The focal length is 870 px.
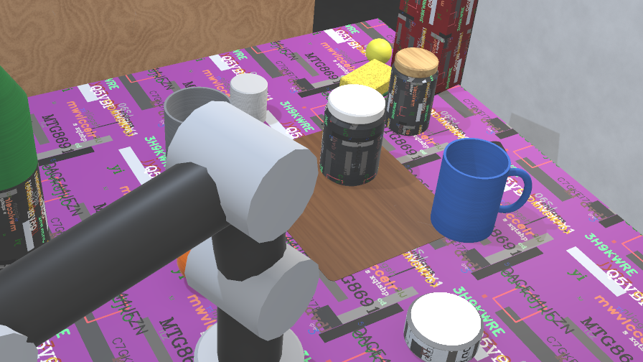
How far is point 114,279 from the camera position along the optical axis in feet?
2.209

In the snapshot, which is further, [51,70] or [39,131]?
[51,70]

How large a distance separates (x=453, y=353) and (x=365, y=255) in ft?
0.628

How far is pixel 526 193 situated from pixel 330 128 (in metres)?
0.262

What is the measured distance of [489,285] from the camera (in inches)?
41.18

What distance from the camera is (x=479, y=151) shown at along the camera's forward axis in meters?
1.108

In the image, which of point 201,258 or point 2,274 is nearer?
point 2,274

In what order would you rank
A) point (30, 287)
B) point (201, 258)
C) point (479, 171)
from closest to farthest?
point (30, 287), point (201, 258), point (479, 171)

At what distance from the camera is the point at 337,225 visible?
3.636 ft

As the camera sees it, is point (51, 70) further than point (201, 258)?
Yes

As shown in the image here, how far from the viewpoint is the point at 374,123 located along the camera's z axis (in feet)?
3.653

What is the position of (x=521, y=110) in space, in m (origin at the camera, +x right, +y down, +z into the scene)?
(0.380, -0.134, 1.650)

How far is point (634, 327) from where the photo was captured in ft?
3.318

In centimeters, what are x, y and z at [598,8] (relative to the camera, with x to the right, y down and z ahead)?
(45.2, -28.2, 141.9)

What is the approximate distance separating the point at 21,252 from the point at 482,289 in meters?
0.529

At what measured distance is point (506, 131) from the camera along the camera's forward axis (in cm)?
130.1

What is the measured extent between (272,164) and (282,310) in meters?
0.184

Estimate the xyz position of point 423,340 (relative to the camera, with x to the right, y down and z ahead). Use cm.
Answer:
(10.9, 17.0, 92.8)

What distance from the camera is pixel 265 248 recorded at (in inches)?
29.67

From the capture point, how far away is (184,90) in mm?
1150

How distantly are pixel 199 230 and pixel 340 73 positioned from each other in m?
0.743

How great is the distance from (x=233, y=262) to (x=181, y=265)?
9.25 inches

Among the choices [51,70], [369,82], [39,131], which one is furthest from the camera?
[51,70]
